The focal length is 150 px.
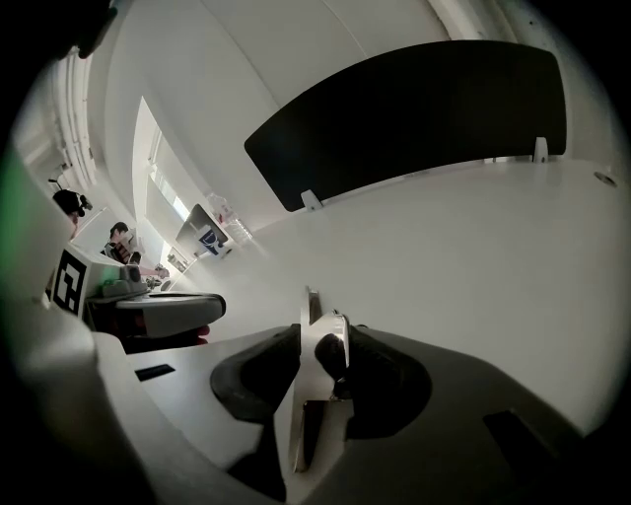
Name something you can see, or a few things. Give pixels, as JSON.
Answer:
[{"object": "smooth white table", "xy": [472, 257]}]

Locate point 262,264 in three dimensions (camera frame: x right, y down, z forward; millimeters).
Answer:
(-132, 32, 344)

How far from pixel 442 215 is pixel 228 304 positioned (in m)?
0.44

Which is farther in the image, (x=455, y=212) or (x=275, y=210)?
(x=275, y=210)

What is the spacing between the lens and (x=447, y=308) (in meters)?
0.11

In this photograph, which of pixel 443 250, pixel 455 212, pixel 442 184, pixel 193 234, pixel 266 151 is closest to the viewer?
pixel 443 250

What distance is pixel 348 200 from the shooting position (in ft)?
1.15

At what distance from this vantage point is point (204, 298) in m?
0.12

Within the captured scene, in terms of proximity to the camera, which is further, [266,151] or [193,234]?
[193,234]

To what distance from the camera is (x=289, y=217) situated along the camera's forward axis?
1.590 ft

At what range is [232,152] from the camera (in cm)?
44.5

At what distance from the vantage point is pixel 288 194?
0.40m

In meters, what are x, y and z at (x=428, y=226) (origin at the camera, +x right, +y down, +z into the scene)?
(0.154, -0.035, 0.179)

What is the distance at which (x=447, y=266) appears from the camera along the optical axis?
0.430 feet

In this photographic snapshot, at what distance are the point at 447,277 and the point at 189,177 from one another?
3.179 ft

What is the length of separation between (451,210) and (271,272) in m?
0.33

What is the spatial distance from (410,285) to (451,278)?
4.3 cm

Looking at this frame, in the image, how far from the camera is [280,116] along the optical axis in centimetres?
25.6
